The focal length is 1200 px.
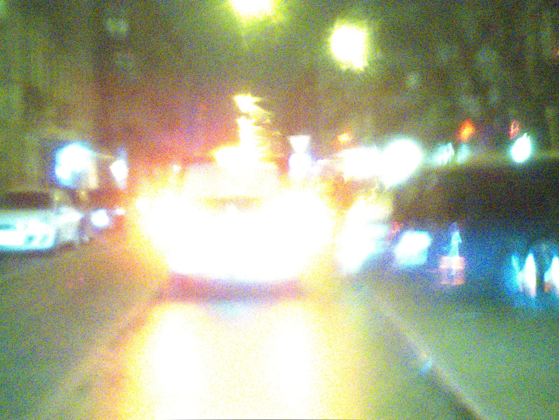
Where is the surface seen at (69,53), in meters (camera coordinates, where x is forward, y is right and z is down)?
(50.22, -8.86, -6.54)

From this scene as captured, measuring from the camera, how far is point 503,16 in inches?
1454

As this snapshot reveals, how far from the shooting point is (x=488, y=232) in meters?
14.6

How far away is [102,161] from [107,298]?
4678cm

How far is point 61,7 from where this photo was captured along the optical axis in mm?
50119

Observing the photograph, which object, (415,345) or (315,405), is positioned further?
(415,345)

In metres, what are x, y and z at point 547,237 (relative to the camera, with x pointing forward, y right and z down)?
(13.77, 3.07, 0.31)

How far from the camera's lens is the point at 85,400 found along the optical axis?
8.46m

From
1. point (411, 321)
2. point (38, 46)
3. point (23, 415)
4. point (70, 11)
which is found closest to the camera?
point (23, 415)

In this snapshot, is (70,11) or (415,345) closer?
(415,345)

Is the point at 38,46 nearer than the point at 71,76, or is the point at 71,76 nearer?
the point at 38,46

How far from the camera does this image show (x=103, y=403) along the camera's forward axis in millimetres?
8346

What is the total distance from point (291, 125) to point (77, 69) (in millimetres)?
10344

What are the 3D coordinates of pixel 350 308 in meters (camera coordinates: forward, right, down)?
(14.40, 0.85, 1.18)

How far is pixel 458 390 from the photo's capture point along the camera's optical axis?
9025mm

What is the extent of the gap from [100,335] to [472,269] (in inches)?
191

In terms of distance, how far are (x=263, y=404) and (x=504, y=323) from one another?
6048 mm

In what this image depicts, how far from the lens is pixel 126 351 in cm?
1080

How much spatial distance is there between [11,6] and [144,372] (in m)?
32.8

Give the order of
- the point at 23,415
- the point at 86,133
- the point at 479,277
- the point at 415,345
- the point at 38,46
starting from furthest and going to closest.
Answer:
the point at 86,133 → the point at 38,46 → the point at 479,277 → the point at 415,345 → the point at 23,415

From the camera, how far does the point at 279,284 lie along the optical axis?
1597 centimetres

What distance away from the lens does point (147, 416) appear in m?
7.89

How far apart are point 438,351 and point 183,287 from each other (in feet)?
18.8
